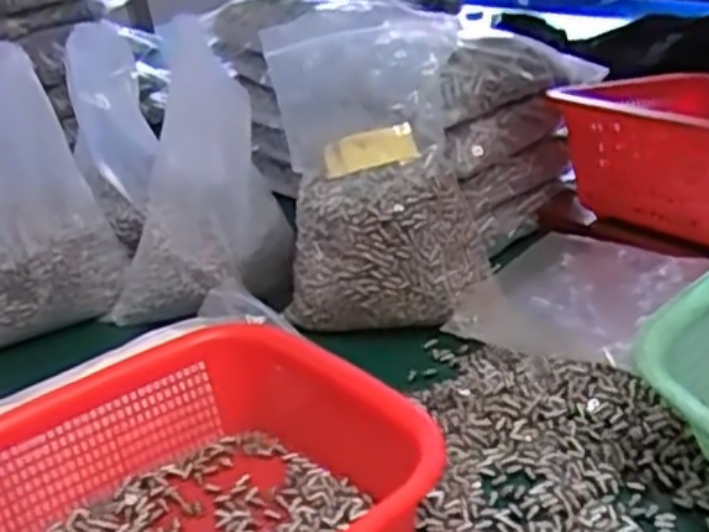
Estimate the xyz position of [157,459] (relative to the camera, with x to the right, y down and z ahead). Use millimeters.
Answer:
(-117, 115, 528)

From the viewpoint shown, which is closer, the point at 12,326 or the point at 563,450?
the point at 563,450

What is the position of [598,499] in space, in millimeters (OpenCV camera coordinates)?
(129, 123, 462)

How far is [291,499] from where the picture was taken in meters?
0.484

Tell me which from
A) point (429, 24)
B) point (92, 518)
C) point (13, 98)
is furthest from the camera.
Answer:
point (13, 98)

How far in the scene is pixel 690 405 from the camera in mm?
405

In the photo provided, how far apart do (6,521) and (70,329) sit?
25.6cm

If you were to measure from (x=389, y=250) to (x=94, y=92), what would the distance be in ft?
0.988

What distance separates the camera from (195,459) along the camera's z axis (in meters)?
0.528

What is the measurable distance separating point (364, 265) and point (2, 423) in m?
0.249

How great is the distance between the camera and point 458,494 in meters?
0.480

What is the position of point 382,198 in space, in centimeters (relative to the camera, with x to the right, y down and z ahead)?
(1.9, -4.5, 58.8)

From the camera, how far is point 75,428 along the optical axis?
49.5 centimetres

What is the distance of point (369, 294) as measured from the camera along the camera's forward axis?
2.022ft

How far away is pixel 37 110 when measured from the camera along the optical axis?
26.26 inches

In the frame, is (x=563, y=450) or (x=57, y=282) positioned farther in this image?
(x=57, y=282)

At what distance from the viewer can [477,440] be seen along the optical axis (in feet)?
1.690

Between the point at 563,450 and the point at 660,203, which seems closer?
the point at 563,450

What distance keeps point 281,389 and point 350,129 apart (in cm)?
22.5

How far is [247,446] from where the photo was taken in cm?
53.7

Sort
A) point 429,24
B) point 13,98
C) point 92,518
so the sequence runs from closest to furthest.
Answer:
point 92,518 → point 429,24 → point 13,98

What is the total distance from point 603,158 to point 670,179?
54 mm

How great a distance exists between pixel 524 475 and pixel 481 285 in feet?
0.577
